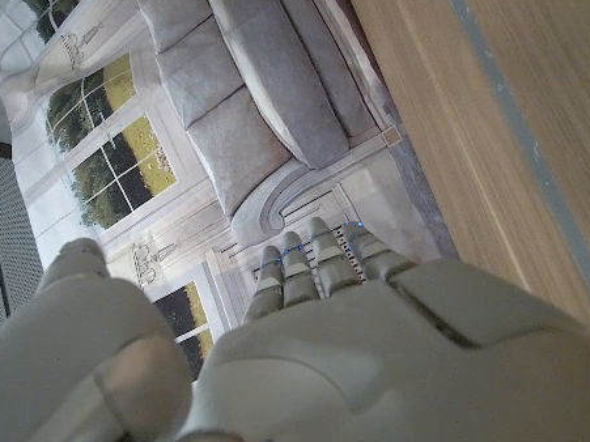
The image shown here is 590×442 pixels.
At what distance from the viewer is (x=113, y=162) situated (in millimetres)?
584

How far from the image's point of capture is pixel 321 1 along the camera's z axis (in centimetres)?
53.2

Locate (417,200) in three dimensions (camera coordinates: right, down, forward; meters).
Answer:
(0.189, -0.029, 0.494)

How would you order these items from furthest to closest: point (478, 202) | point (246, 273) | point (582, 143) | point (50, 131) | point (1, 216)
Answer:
point (1, 216)
point (50, 131)
point (246, 273)
point (478, 202)
point (582, 143)

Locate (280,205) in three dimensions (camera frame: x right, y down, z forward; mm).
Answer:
(-30, -25, 527)

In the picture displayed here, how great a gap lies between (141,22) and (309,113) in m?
0.462

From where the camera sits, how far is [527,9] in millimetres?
195

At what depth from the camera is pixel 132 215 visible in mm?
588

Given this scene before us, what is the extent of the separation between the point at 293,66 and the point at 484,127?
1.148 ft

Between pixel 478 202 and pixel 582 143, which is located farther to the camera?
pixel 478 202

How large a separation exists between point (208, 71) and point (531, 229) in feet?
1.743

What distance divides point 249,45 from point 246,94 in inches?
3.33

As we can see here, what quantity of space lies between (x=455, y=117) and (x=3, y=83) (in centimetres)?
106.7

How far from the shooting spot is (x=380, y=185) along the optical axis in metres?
0.502

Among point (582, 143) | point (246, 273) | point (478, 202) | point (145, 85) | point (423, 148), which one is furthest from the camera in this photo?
point (145, 85)

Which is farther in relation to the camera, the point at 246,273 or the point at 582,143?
the point at 246,273

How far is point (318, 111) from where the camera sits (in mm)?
528

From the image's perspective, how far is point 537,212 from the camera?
0.252 meters

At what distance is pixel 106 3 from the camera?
2.134 feet

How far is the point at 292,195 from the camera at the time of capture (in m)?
0.524

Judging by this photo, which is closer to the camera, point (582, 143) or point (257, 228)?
point (582, 143)

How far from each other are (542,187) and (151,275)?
59.3cm

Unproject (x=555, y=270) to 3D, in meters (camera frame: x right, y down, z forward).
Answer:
(0.198, 0.035, 0.256)
